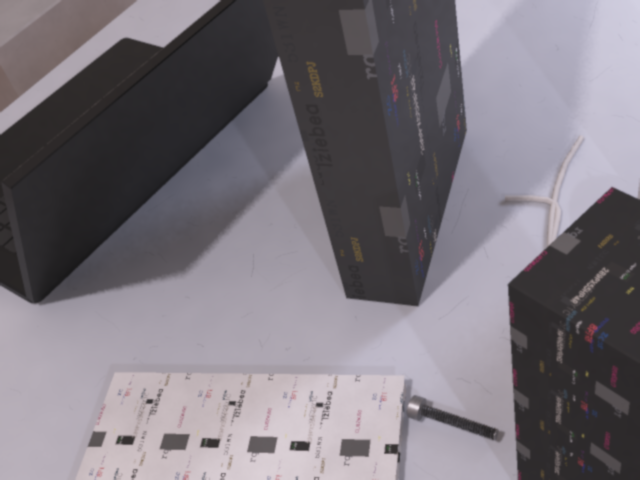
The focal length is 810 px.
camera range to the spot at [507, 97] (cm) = 72.4
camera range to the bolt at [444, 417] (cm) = 50.6
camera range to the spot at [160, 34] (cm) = 92.5
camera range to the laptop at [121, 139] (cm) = 57.8
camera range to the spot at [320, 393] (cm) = 53.6
